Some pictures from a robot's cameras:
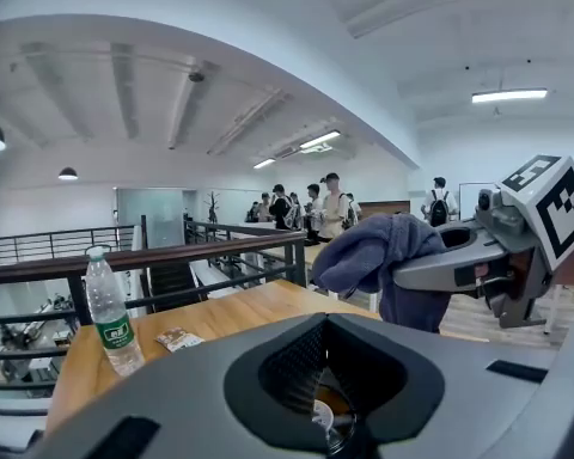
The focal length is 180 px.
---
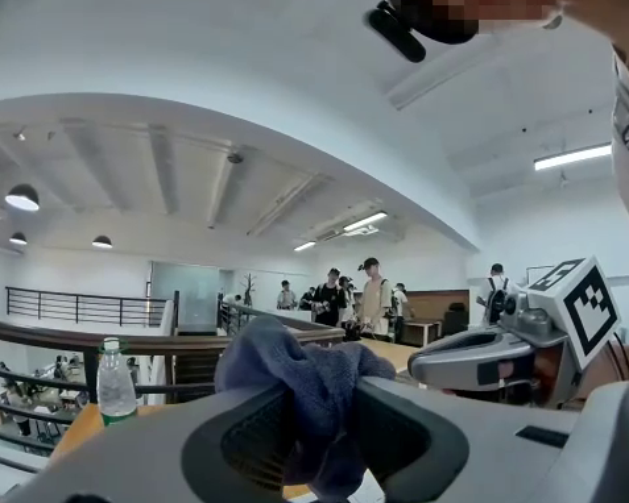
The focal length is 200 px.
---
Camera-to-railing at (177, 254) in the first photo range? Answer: 0.80 meters.
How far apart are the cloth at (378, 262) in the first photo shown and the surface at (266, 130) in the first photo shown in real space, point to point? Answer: 5.15 meters.
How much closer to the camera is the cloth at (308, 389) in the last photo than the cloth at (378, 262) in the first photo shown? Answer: 0.06 meters.
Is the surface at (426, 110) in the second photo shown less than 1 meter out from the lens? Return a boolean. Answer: False
